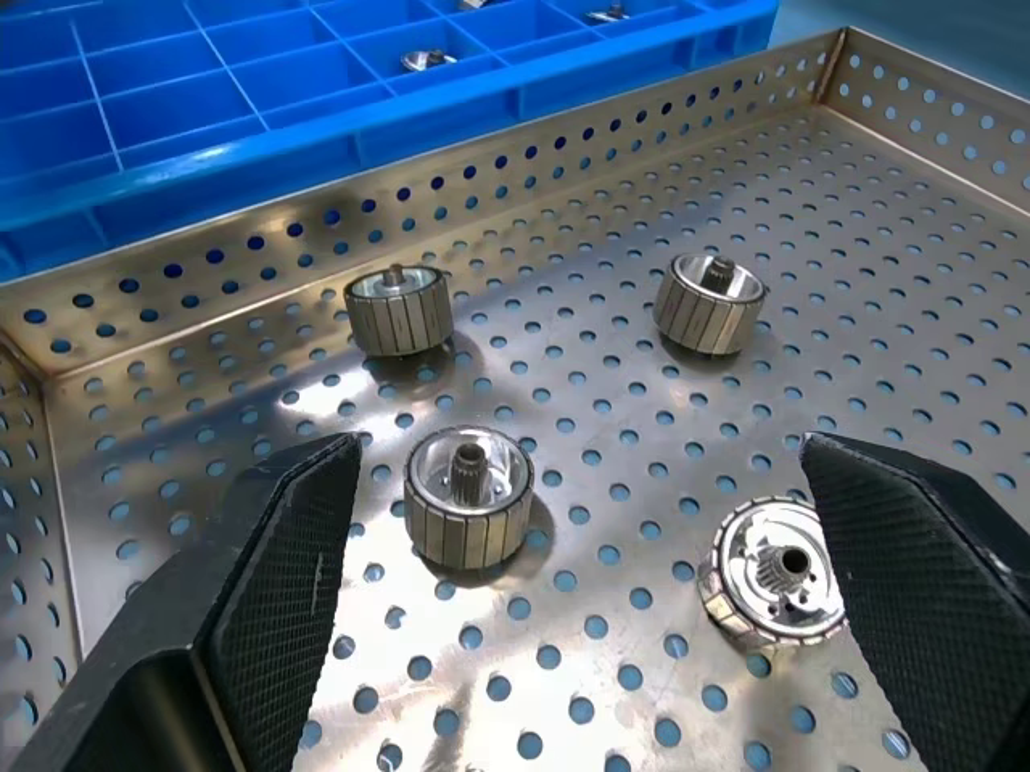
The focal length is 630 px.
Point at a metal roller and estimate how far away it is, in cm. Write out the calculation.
Location: (398, 306)
Endpoints: (351, 321), (448, 297)
Apparent size = √((448 − 351)² + (321 − 297)²) = 100 px
Physical size ≈ 3.4 cm
Depth = focal length × physical size ÷ apparent size = 630 × 3.4 ÷ 100 = 21.4 cm
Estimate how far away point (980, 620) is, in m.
0.063
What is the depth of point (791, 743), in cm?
15.2
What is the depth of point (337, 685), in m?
0.162
